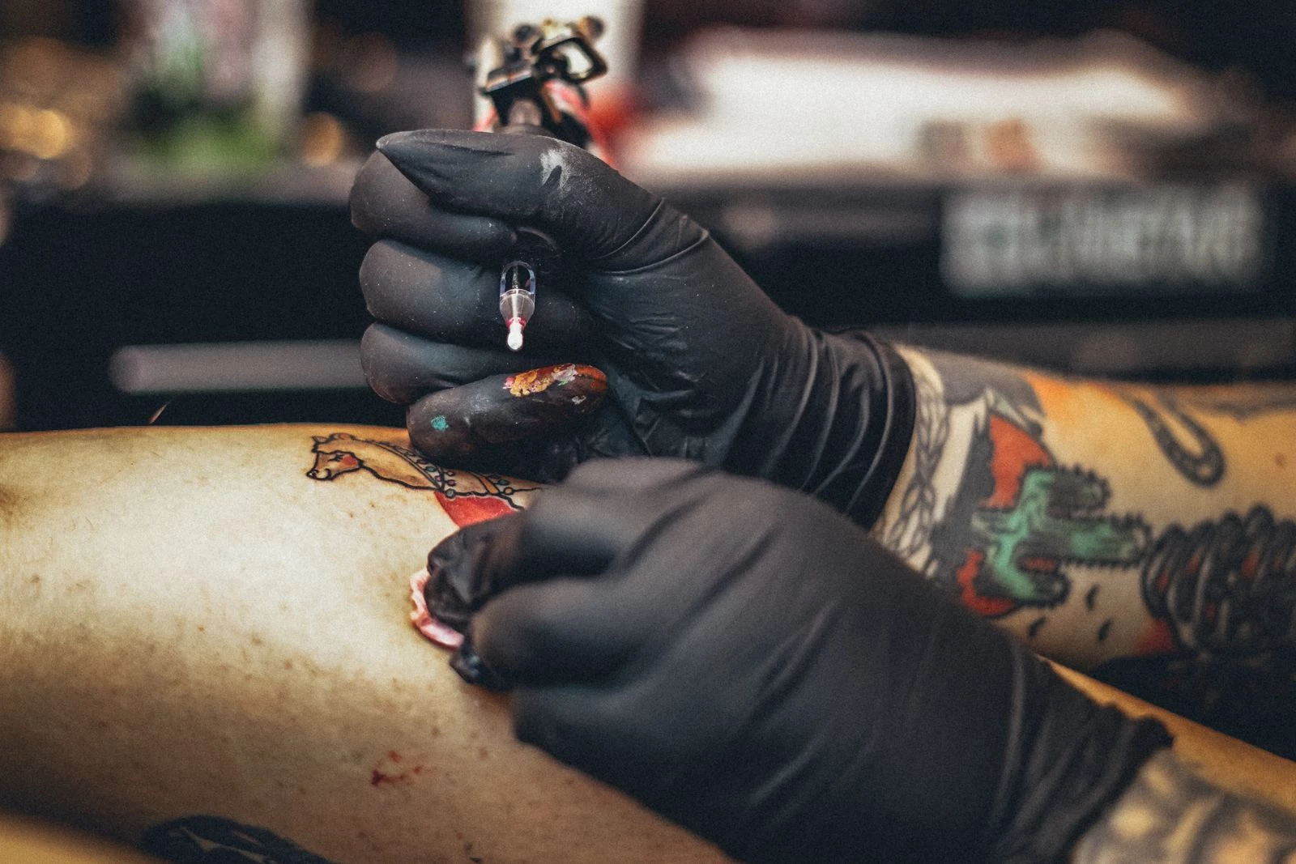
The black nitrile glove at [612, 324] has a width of 9 cm.
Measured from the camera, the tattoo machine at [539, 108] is 50 cm away.
